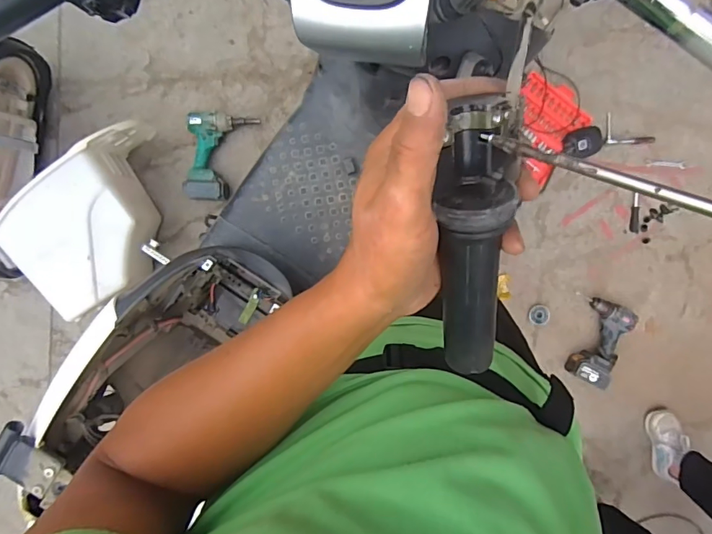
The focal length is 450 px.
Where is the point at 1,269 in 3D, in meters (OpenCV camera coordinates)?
(-0.928, 0.006, 1.173)

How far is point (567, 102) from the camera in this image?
4.135ft

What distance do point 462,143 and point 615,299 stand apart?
1325 millimetres

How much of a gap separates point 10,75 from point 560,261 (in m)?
1.569

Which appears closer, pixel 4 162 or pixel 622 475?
pixel 4 162

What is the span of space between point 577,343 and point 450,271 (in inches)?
49.17

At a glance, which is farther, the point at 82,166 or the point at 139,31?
the point at 139,31

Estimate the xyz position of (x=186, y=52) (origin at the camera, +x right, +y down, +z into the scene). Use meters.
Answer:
(-0.486, -0.617, 1.288)

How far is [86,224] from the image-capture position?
1.118 m

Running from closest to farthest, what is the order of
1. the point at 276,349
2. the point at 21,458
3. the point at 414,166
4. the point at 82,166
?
the point at 414,166 → the point at 276,349 → the point at 21,458 → the point at 82,166

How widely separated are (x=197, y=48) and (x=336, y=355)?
1.296m

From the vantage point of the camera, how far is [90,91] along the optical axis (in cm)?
128.7

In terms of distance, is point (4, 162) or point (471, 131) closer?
point (471, 131)

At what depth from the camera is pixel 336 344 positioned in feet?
0.886

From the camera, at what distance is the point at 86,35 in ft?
4.042

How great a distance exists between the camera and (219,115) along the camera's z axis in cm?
125.2

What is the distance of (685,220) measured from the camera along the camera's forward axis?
128.6 cm

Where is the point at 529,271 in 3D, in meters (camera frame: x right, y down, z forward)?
(0.515, 0.014, 1.329)

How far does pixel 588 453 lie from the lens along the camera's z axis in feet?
4.577

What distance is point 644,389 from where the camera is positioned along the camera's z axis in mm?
1363

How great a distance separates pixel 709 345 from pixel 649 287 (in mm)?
260

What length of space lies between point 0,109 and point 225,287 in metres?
0.774

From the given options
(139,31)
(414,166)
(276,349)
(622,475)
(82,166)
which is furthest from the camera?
(622,475)
